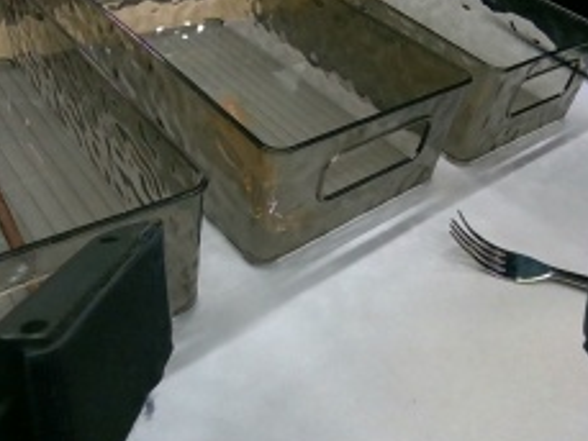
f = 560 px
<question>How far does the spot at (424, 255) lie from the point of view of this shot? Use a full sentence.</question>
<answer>The camera is separated from the spot at (424, 255) by 31.5 centimeters.</answer>
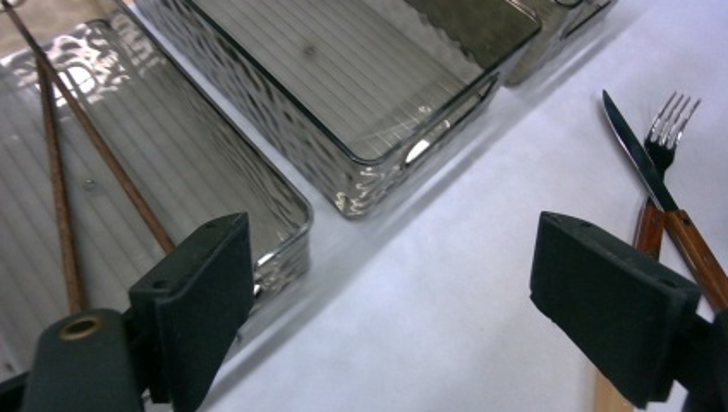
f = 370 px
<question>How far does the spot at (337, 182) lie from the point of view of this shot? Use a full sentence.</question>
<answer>The camera is separated from the spot at (337, 182) by 20.9 centimeters.</answer>
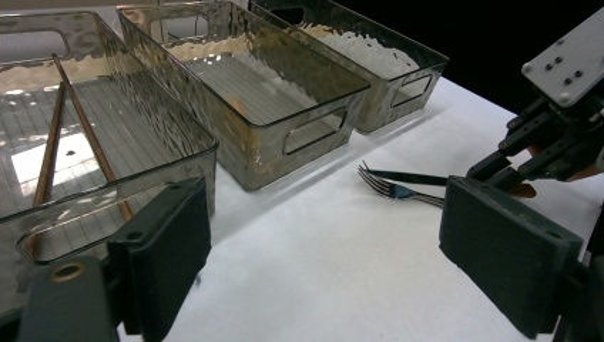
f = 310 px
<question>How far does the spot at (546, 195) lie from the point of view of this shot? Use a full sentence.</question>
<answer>The camera is separated from the spot at (546, 195) by 36.3 centimeters.</answer>
